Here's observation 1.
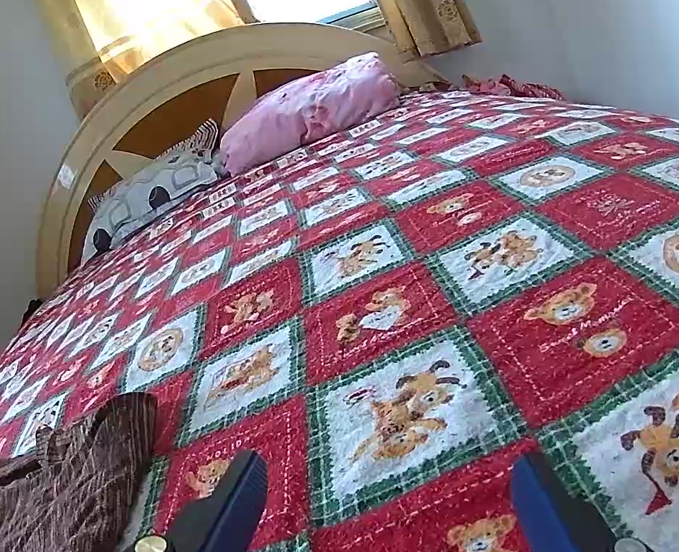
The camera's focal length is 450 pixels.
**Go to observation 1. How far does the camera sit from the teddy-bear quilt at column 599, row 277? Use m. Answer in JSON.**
{"estimate_m": 0.213}

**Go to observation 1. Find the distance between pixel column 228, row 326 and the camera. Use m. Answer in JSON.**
{"estimate_m": 0.367}

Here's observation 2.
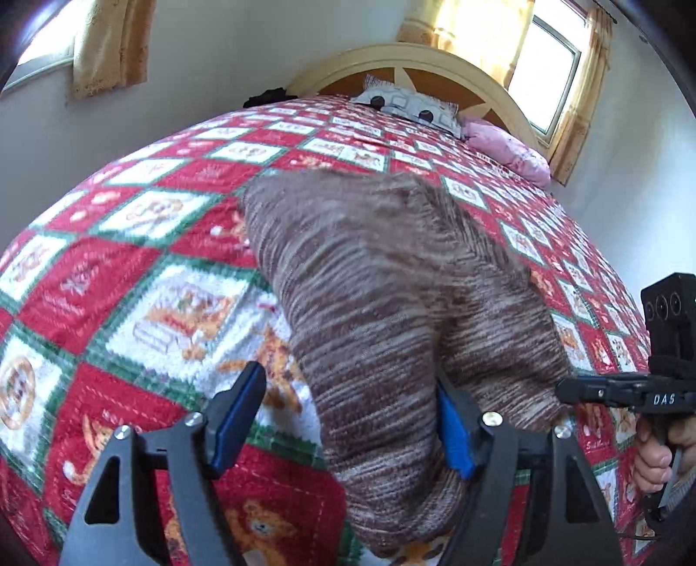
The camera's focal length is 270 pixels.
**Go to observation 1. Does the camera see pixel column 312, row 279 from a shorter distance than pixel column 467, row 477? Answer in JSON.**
{"estimate": false}

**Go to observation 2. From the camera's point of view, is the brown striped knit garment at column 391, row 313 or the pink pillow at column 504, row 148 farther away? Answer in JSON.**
{"estimate": "pink pillow"}

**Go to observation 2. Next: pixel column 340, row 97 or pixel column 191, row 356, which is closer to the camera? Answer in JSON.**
{"estimate": "pixel column 191, row 356"}

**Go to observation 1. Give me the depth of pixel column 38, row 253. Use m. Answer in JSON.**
{"estimate_m": 1.676}

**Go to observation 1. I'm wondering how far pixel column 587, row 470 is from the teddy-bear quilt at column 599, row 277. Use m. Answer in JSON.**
{"estimate_m": 0.126}

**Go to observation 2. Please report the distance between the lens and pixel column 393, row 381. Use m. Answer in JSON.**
{"estimate_m": 0.090}

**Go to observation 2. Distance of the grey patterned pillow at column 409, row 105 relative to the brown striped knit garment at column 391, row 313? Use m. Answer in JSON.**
{"estimate_m": 1.488}

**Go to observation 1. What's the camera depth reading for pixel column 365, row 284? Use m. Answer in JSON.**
{"estimate_m": 0.325}

